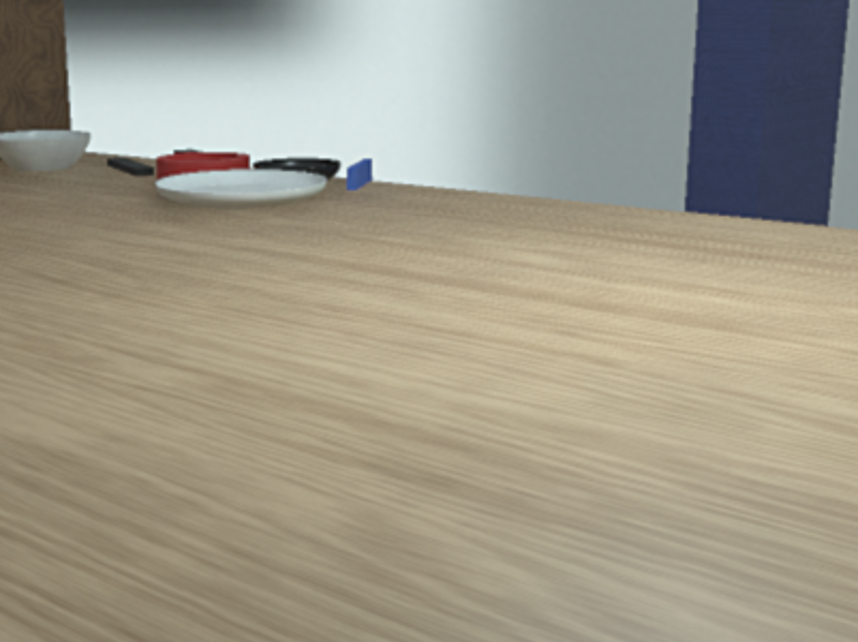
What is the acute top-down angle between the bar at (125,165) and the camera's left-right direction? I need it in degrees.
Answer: Roughly 59 deg
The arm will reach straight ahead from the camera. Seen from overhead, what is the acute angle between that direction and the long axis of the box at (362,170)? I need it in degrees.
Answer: Roughly 10 deg
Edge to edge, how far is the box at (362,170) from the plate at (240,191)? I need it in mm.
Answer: Roughly 30 mm
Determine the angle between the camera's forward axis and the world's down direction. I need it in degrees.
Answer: Roughly 76 deg
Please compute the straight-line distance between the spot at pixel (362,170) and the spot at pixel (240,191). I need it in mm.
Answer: Roughly 131 mm
